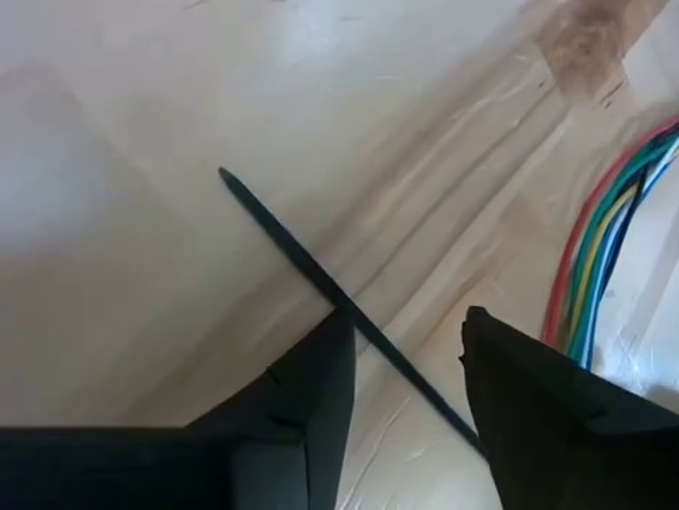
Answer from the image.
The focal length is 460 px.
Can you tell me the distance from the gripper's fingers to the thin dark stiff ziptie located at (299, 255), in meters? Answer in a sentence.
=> Measured from the fingertips, the thin dark stiff ziptie located at (299, 255) is 0.04 m away.
